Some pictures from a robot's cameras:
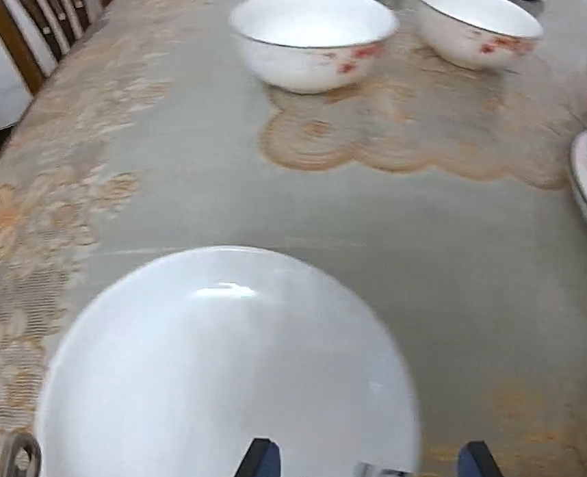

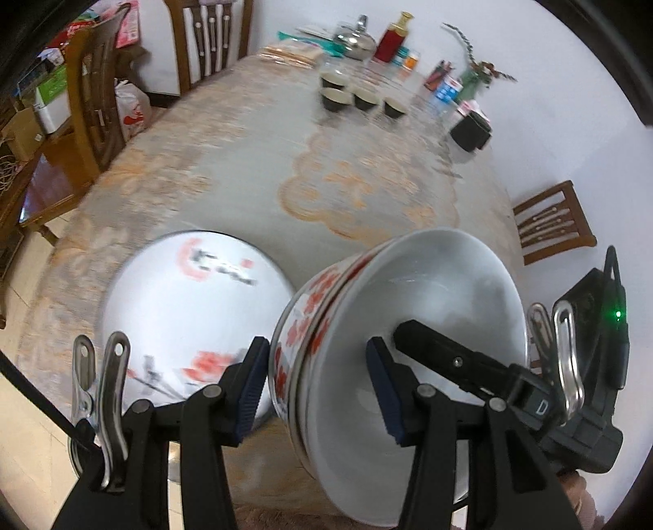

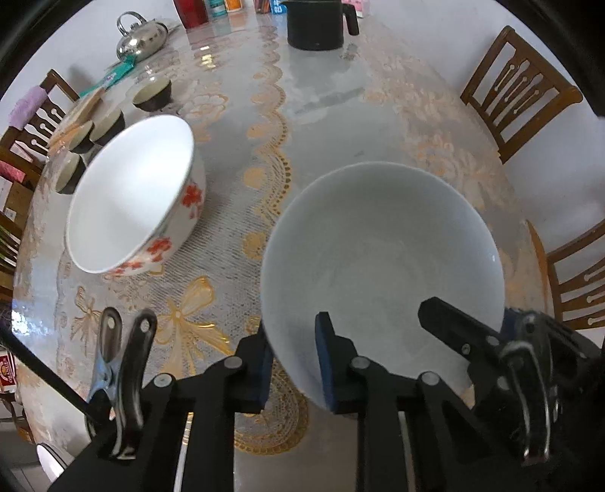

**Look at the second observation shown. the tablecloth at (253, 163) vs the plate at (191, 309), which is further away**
the tablecloth

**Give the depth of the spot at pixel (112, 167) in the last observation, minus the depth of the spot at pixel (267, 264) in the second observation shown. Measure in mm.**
-79 mm

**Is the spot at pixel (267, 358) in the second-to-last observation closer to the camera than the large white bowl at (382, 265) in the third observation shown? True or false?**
true

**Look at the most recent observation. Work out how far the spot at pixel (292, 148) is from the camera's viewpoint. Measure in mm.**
roughly 189 mm

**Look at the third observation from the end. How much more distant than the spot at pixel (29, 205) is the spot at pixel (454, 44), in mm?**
roughly 55 mm

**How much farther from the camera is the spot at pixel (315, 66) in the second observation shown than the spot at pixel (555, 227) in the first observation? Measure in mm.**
219 mm

